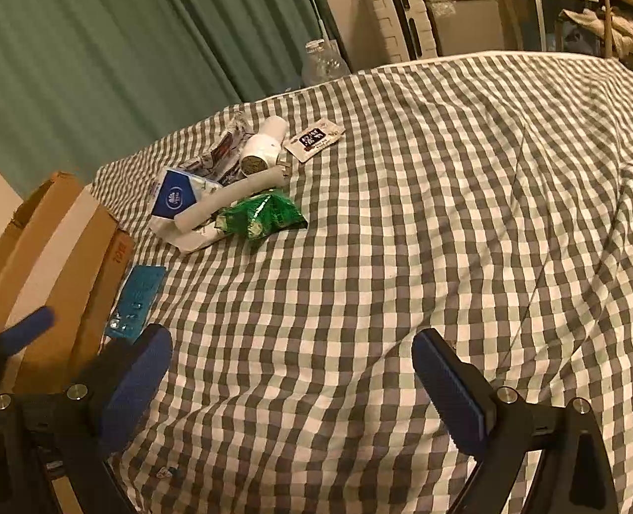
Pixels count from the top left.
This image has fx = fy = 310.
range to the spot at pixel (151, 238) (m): 0.356
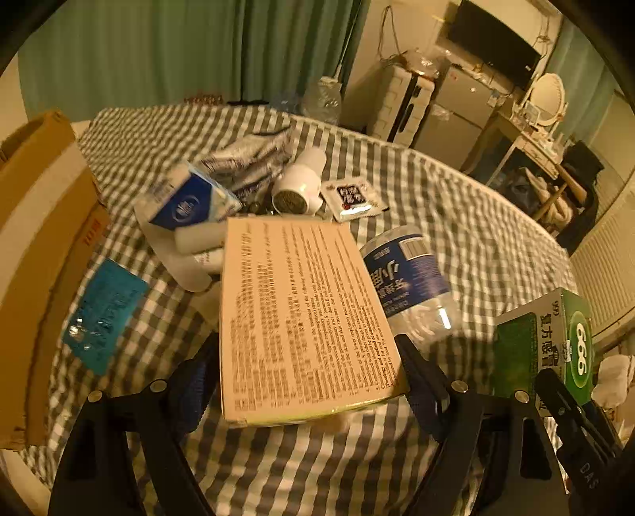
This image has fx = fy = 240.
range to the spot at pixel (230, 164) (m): 0.182
